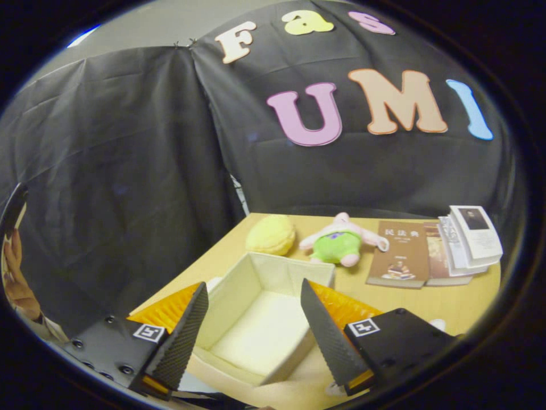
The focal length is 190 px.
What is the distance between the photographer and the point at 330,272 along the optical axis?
0.29m

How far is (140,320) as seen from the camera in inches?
2.51

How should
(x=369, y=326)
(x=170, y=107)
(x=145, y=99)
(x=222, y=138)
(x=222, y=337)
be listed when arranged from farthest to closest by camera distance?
1. (x=222, y=138)
2. (x=170, y=107)
3. (x=145, y=99)
4. (x=222, y=337)
5. (x=369, y=326)

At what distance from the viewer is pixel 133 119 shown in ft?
1.78

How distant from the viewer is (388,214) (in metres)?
0.74

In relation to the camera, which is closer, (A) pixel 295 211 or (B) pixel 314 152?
(B) pixel 314 152

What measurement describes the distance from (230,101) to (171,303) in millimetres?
1062

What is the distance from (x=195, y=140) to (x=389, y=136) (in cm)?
88.5

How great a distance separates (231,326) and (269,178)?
785mm

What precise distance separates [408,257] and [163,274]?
2.920 feet

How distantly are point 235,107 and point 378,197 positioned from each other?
87.6cm

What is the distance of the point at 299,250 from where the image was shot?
0.60 metres

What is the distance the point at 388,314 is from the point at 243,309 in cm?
39.4

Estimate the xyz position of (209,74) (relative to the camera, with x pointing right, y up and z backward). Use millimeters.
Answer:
(-347, 893, -792)

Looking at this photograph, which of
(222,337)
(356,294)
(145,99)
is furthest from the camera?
(145,99)

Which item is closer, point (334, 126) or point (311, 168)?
point (334, 126)

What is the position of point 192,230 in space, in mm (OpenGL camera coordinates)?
(-370, -133, -798)

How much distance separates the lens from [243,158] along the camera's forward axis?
3.116ft

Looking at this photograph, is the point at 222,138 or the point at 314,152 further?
the point at 222,138

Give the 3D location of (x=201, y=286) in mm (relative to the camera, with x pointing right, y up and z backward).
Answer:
(-54, -73, -124)

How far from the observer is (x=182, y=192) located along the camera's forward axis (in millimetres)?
766

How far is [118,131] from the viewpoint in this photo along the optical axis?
495mm

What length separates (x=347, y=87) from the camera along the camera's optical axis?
0.58 m
